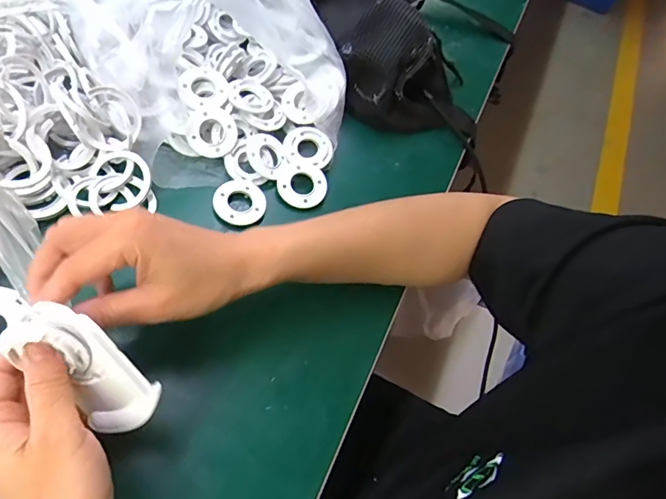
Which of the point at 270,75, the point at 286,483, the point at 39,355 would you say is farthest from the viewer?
the point at 270,75

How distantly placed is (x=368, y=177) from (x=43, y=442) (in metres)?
0.35

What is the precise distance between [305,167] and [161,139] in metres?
0.13

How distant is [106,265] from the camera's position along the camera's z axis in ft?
0.79

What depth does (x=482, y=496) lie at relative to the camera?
0.832ft

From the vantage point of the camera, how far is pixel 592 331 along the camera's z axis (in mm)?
252

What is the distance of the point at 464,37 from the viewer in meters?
0.61

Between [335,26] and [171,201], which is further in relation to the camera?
[335,26]

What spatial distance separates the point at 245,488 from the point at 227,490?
1.2 centimetres

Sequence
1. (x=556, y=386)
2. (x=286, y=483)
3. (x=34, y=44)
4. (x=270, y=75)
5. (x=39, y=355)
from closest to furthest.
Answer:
(x=39, y=355), (x=556, y=386), (x=286, y=483), (x=34, y=44), (x=270, y=75)

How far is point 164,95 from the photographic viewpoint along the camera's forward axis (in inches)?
15.33

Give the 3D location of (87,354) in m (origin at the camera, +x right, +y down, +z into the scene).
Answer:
(-0.133, 0.057, 0.234)

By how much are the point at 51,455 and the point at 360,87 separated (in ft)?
1.38

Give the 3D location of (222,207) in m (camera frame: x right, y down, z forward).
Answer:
(-0.095, -0.036, 0.379)

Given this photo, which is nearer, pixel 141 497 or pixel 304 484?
pixel 141 497

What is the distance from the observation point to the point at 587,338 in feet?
0.83

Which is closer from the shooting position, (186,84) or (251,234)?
(251,234)

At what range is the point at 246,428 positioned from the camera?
0.31 meters

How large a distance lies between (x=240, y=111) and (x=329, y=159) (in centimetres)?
9.3

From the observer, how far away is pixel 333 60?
17.05 inches

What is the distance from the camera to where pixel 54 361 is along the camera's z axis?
228mm

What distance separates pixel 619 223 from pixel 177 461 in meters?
0.31

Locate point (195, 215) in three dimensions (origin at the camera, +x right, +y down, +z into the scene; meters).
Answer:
(-0.122, -0.031, 0.394)
